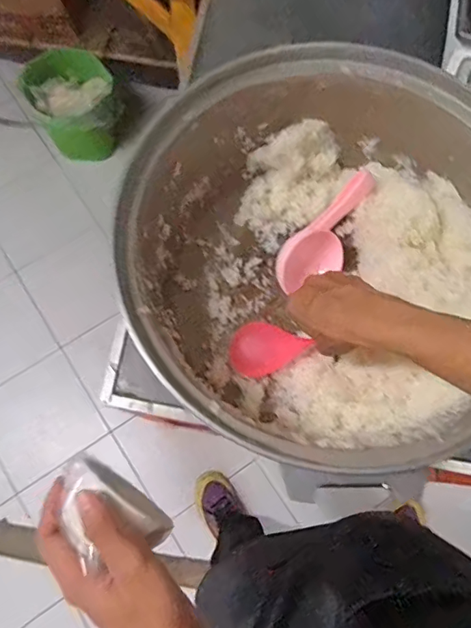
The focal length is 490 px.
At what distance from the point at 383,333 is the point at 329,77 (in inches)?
13.81

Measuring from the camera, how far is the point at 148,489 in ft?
4.736

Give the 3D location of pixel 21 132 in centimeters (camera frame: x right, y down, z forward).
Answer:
(-72.2, -61.4, 164.9)

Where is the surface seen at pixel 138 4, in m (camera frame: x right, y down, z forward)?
(-0.203, -0.644, 1.017)

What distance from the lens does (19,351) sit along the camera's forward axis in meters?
1.851

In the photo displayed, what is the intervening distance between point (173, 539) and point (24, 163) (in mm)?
1324

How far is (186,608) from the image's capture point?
1.173ft

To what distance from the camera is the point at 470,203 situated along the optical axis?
0.620m

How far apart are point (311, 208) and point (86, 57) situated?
3.644 feet

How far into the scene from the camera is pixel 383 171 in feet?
2.226

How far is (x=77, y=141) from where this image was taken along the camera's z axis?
5.065 feet

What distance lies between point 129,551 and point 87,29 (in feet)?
5.213

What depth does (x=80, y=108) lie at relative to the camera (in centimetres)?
150.0

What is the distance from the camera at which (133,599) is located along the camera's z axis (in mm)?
334

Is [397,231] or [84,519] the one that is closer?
[84,519]

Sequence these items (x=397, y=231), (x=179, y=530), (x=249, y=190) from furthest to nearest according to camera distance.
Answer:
(x=179, y=530)
(x=249, y=190)
(x=397, y=231)

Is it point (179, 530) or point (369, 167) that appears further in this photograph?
point (179, 530)

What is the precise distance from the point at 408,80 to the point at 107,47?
48.86 inches

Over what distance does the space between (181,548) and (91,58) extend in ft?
4.698

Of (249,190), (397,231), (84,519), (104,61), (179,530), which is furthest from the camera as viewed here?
(104,61)

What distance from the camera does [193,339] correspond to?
2.081ft

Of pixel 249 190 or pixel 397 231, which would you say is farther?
pixel 249 190

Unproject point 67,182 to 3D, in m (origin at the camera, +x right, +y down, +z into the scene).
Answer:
(-0.601, -0.471, 1.743)
